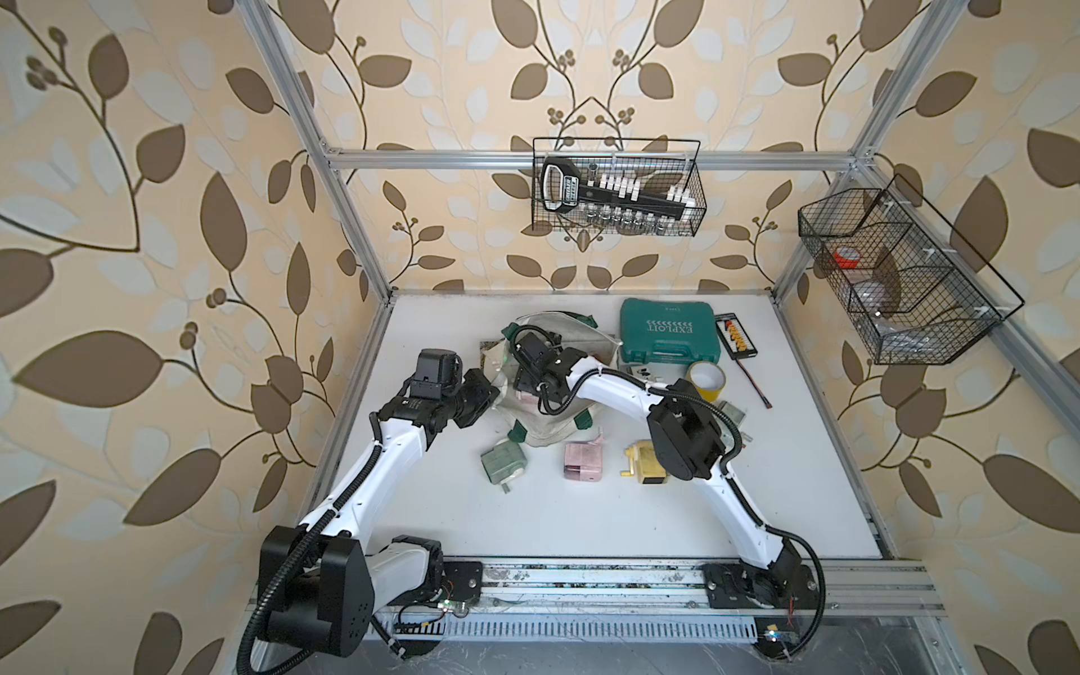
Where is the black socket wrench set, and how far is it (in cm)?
(598, 199), 86.9 cm
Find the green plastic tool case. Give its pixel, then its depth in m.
(657, 332), 1.067 m
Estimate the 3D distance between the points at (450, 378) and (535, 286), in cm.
61.1
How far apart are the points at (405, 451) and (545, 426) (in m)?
0.415
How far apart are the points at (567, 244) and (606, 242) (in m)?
0.105
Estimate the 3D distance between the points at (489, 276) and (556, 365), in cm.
56.4
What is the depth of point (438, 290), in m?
1.247
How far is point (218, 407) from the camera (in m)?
0.681
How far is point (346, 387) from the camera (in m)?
1.078
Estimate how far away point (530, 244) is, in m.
1.124
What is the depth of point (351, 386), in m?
1.081
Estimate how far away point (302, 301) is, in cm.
90.0
